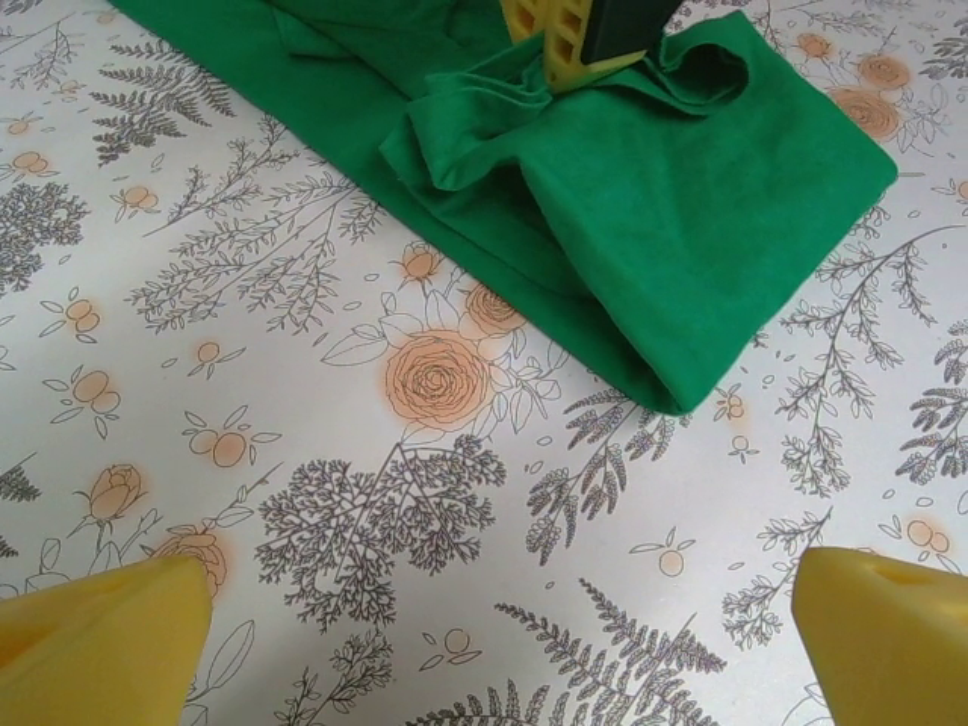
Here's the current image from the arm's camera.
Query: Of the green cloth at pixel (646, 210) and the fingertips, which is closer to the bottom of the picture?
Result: the fingertips
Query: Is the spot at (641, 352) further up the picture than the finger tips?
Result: yes
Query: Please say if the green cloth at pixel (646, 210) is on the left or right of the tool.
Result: right
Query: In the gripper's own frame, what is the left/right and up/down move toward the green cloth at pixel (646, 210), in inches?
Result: right by 2.3 inches and up by 1.0 inches
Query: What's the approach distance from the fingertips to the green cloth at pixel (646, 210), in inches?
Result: 6.2 inches
